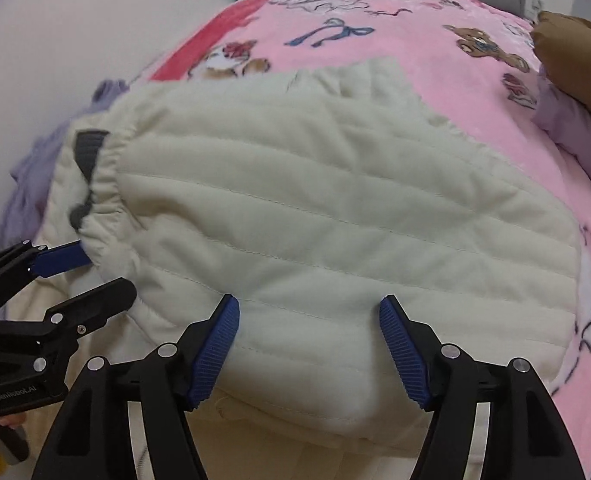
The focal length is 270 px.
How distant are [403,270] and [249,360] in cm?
8.3

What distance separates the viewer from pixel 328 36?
0.390 m

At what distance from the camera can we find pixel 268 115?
13.0cm

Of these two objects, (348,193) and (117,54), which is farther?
(117,54)

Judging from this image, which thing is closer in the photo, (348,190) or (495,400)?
(495,400)

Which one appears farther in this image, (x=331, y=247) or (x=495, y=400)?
(x=331, y=247)

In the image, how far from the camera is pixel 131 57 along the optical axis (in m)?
0.583

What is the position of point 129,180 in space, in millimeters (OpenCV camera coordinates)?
(-95, -33, 127)

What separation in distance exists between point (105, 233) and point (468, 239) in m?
0.210

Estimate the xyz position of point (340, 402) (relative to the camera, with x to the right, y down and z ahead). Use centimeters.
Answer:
(1.9, 7.1, 9.9)

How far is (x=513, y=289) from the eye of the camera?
115 mm

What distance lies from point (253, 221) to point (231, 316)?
0.043m

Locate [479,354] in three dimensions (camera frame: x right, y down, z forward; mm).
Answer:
(93, 60, 102)

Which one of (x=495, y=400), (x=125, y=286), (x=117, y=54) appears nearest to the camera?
(x=495, y=400)

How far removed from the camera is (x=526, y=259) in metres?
0.119

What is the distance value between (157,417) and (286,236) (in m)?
0.091

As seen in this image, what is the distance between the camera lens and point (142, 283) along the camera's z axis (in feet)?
0.401

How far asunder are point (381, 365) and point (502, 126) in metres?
0.324

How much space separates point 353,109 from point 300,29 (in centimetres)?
48.0

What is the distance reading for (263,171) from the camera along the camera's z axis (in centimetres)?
12.4

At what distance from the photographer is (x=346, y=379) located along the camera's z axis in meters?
0.102

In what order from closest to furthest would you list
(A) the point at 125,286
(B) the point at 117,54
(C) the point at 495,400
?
(C) the point at 495,400, (A) the point at 125,286, (B) the point at 117,54

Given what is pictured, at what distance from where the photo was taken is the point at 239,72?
35.9 centimetres
